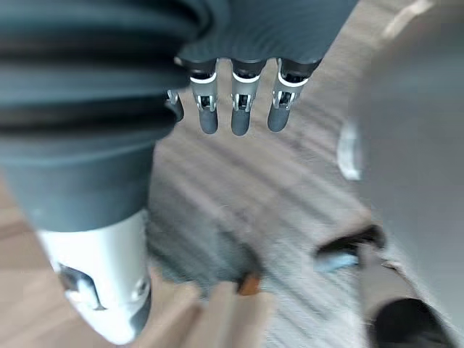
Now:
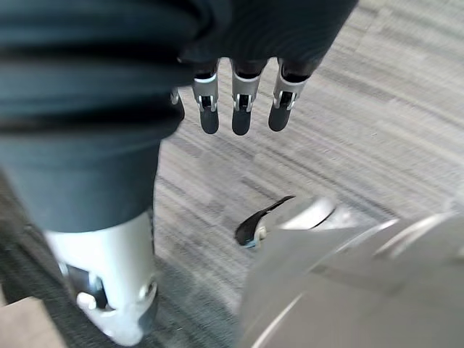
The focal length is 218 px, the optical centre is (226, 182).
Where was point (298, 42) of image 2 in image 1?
on the gripper
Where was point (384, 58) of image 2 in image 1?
out of view
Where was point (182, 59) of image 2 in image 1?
on the gripper
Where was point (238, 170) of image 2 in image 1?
hidden
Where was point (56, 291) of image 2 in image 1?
hidden
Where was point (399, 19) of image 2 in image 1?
out of view
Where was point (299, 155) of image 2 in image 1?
hidden
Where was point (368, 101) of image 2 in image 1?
hidden
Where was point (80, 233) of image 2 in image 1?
on the gripper
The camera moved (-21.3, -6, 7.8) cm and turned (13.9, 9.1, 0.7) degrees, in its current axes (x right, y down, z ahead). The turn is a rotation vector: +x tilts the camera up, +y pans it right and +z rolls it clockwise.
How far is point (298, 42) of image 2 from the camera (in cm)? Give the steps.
Same point in image 1: it moves with the camera, so can't triangulate
Depth by eye ≈ 6.7 cm
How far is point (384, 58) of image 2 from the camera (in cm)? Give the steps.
Same point in image 1: out of view, so can't triangulate
Depth by eye ≈ 58.9 cm
